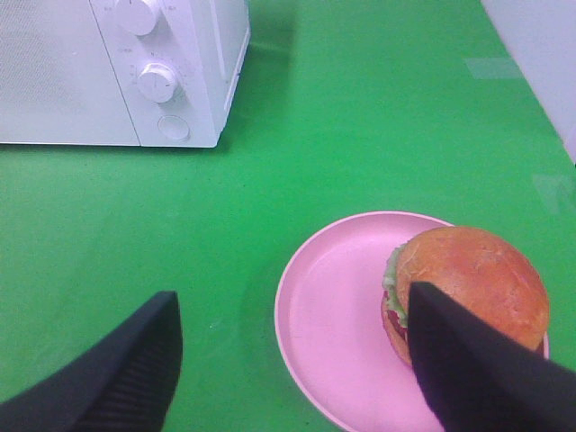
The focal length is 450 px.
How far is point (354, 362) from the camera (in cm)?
37.2
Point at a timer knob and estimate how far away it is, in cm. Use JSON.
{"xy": [137, 15], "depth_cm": 40.1}
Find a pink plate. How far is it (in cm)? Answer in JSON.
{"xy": [340, 359], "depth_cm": 37.3}
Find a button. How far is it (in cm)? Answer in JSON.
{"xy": [175, 128], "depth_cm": 50.9}
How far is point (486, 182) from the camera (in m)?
0.515
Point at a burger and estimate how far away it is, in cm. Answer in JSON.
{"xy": [474, 265], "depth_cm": 31.9}
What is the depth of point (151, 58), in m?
0.448
